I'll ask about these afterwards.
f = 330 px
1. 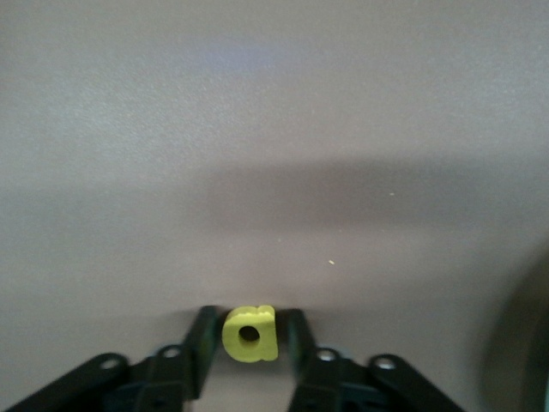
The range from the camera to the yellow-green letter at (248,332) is 6.1 inches.
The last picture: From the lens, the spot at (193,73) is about 5.5 inches away.
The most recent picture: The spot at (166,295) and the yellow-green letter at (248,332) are 1.7 inches apart.
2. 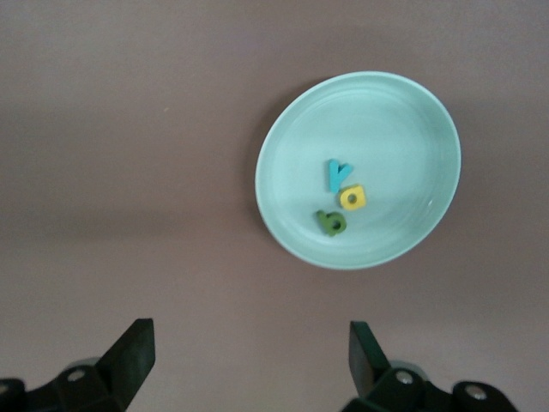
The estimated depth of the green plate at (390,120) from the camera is 12.4 inches.
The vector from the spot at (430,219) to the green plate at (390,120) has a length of 4.4 inches.
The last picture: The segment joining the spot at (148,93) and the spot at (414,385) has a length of 11.8 inches.
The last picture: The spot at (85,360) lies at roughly 16.9 inches from the camera.
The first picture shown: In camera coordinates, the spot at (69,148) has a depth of 5.7 inches.
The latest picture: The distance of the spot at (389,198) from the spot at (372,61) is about 5.4 inches.
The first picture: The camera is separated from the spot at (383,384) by 3.9 inches.
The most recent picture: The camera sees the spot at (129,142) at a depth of 12.5 inches.
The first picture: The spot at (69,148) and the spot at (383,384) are 6.1 inches apart.
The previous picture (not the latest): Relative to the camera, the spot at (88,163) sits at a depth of 5.8 inches.
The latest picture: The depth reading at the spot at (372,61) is 11.8 inches.
